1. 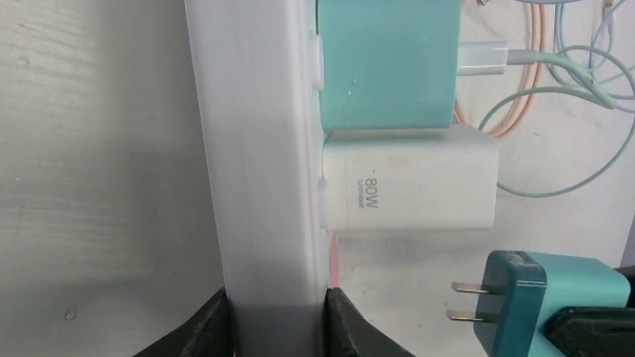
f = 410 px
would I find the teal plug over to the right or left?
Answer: Right
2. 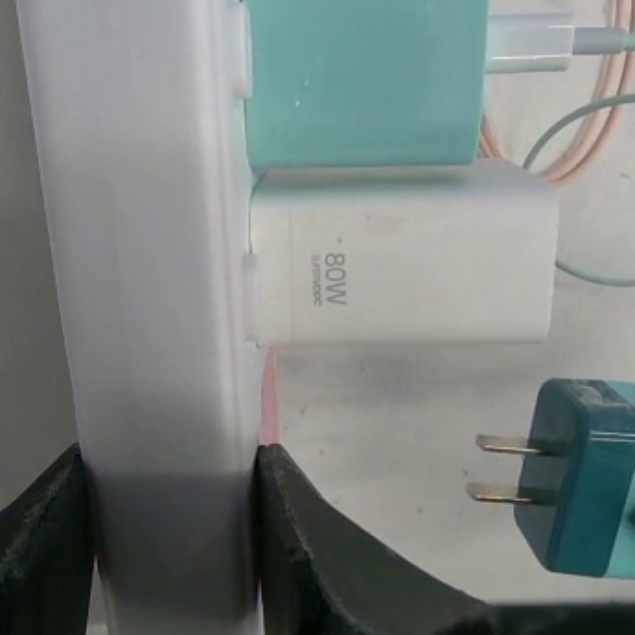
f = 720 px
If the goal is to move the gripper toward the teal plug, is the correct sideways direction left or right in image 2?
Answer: Right
